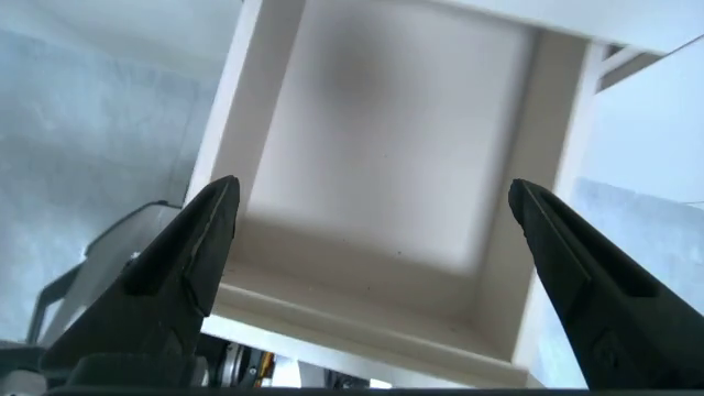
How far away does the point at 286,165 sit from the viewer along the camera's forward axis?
1.582ft

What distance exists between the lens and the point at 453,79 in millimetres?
474

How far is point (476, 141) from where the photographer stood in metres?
0.475

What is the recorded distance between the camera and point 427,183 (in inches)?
18.78

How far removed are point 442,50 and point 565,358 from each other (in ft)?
2.338

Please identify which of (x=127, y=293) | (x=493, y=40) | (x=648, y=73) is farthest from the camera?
(x=493, y=40)

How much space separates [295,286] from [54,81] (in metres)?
0.885

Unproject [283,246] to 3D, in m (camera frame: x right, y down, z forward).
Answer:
(-0.088, 0.065, 0.475)

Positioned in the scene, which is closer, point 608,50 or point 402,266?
point 608,50

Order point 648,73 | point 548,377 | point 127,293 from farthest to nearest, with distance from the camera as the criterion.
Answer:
point 548,377 → point 648,73 → point 127,293

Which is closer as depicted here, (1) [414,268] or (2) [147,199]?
(1) [414,268]

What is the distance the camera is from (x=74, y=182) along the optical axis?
0.870 m

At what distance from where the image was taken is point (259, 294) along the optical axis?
33.8cm

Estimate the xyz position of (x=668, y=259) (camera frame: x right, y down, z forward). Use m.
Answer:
(0.665, 0.129, 0.744)

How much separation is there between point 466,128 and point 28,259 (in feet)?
3.595

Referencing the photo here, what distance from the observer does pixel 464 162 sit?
1.561 feet

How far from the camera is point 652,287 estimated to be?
79 mm

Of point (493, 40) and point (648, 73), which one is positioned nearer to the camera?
point (648, 73)

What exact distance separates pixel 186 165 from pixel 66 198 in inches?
12.69

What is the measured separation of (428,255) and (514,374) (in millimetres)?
176

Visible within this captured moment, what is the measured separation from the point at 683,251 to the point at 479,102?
635mm

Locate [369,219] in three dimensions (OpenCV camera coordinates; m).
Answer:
(0.025, 0.029, 0.475)

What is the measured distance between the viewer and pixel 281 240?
0.475 m
